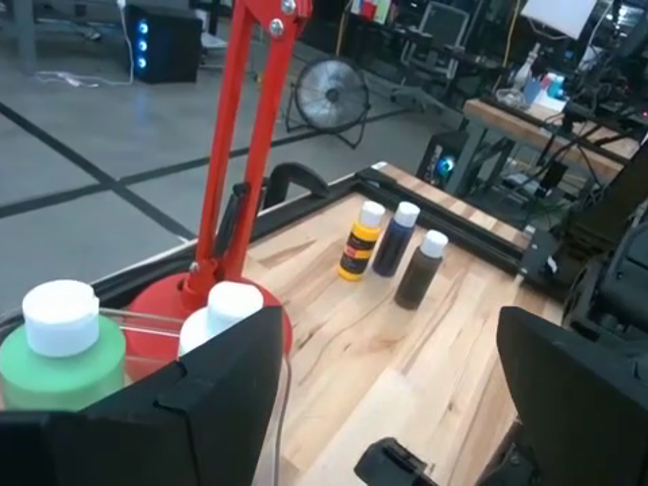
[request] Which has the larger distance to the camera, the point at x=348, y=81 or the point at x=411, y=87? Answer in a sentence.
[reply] Of the point at x=348, y=81 and the point at x=411, y=87, the one sitting further away is the point at x=411, y=87.
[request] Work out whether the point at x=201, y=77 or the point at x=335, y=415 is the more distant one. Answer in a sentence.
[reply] From the camera's viewpoint, the farther of the point at x=201, y=77 and the point at x=335, y=415 is the point at x=201, y=77.
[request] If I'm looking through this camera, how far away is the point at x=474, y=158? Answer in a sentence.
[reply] From the look of it, the point at x=474, y=158 is 202 centimeters from the camera.
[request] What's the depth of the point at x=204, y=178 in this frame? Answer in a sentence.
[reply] From the lens, the point at x=204, y=178 is about 246 centimeters away.
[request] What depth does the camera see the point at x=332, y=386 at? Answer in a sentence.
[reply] In camera coordinates, the point at x=332, y=386 has a depth of 41 centimeters.
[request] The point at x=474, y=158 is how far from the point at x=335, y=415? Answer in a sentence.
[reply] distance from the point at x=335, y=415 to the point at x=474, y=158 is roughly 186 centimeters
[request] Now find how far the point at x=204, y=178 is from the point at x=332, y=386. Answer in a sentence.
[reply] A string stretched from the point at x=332, y=386 to the point at x=204, y=178 would measure 222 centimeters.
